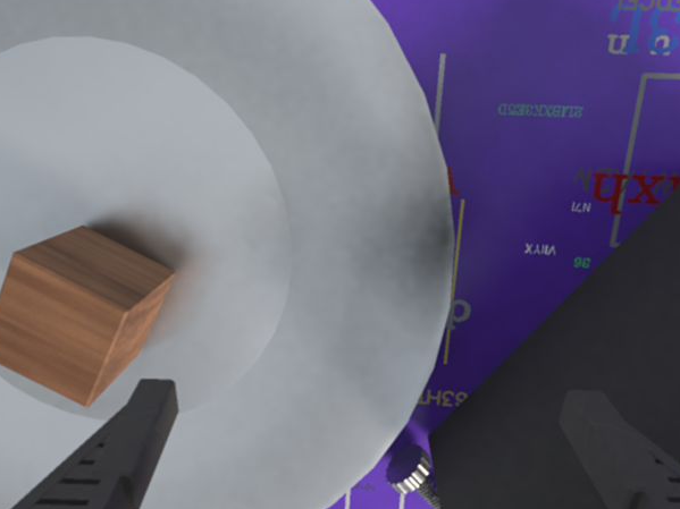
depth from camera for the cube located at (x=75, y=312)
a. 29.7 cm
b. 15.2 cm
b. 15.2 cm
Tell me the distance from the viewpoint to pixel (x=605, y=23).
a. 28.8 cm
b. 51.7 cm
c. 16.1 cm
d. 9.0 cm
c. 16.1 cm
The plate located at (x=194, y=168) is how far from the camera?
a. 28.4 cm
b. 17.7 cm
b. 17.7 cm
